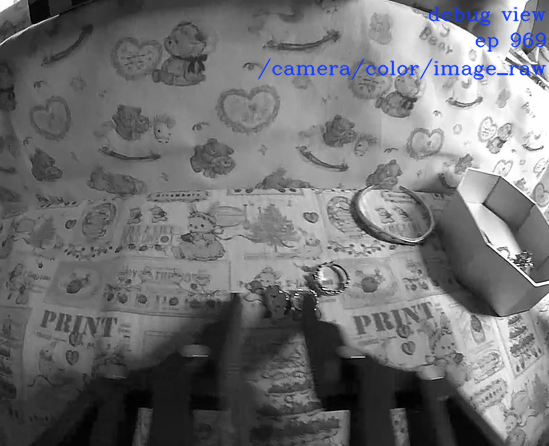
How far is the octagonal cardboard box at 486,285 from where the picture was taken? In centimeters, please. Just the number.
13.2
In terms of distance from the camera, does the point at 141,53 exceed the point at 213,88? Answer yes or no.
no
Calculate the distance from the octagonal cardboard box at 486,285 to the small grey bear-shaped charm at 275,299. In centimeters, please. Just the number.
14.2
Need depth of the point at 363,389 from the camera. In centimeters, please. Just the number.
5.9
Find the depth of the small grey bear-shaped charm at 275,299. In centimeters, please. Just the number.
13.4
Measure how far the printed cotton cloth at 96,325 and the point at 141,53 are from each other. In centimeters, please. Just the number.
14.3
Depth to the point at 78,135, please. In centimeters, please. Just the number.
13.0
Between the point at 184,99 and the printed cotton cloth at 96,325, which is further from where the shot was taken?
point at 184,99
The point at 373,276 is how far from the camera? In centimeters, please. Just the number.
14.9
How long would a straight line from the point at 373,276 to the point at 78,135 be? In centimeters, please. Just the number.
20.6
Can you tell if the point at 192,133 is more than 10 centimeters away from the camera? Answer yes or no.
yes
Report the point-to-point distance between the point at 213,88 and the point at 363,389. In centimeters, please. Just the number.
15.1
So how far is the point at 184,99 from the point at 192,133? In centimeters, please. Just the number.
2.4
